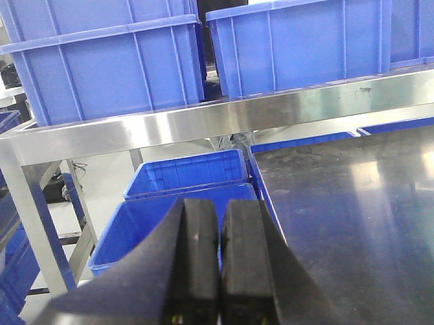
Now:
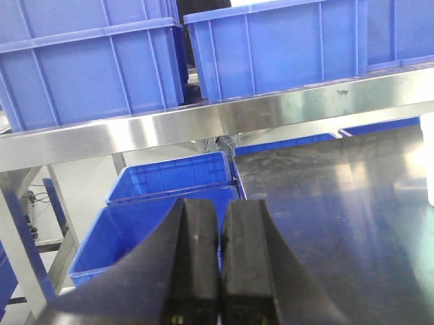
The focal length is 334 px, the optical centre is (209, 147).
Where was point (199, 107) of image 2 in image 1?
[218, 103]
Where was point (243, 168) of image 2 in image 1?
[263, 164]
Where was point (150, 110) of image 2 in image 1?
[171, 106]
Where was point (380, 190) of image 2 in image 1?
[405, 188]
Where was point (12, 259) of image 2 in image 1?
[36, 249]
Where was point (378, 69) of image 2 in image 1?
[402, 66]
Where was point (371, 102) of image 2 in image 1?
[394, 100]
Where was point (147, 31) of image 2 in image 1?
[170, 28]
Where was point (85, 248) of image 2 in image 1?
[105, 241]
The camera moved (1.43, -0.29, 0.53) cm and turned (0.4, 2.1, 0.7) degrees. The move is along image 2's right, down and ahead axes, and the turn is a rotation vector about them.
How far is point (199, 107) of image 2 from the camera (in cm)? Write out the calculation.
Match in image 1: (218, 103)
Lens distortion: small
With the camera's turn undone = (218, 103) rotated by (-0.4, -2.1, -0.7) degrees = (205, 105)
Parallax in x = 205 - 199 = 6 px, too small to triangulate
Depth ≈ 59.5 cm
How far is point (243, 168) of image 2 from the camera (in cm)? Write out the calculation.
Match in image 1: (263, 164)
Lens distortion: small
With the camera's turn undone = (263, 164) rotated by (-0.4, -2.1, -0.7) degrees = (251, 166)
Parallax in x = 251 - 243 = 8 px, too small to triangulate
Depth ≈ 56.6 cm
